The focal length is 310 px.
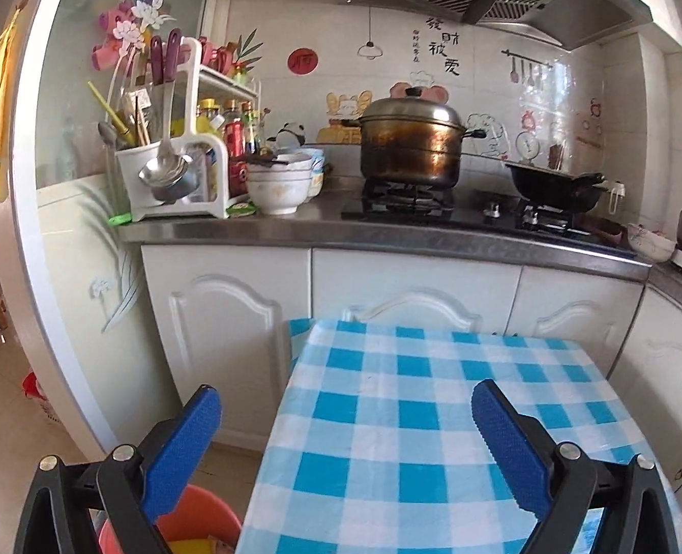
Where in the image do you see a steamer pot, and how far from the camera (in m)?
(412, 139), 0.622 m

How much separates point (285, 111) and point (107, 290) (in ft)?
2.575

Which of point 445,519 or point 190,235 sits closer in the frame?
point 445,519

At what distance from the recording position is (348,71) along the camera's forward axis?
0.883 metres

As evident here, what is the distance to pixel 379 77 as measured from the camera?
0.882 metres

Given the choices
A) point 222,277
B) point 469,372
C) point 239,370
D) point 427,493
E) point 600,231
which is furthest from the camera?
point 600,231

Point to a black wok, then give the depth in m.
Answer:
(554,185), 0.623 m

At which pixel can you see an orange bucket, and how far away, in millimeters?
(198, 521), 334 millimeters

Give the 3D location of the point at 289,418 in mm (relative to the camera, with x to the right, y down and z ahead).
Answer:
(-68, 182, 370)

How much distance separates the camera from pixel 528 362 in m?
0.494

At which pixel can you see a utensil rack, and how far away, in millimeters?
(190, 118), 487 millimeters

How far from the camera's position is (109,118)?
0.401 meters

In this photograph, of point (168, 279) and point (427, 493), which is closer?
point (427, 493)

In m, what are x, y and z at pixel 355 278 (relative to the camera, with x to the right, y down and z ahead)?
(0.027, 0.003, 0.583)

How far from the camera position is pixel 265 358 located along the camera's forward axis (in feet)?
2.202

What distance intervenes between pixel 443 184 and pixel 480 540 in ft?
2.244

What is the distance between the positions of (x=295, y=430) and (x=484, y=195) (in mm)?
954

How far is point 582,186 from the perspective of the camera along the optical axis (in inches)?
22.66

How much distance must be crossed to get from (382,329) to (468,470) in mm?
331

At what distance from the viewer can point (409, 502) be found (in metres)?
0.259

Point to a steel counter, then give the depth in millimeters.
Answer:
(300, 228), 535 millimeters

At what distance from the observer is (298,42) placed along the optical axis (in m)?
0.852
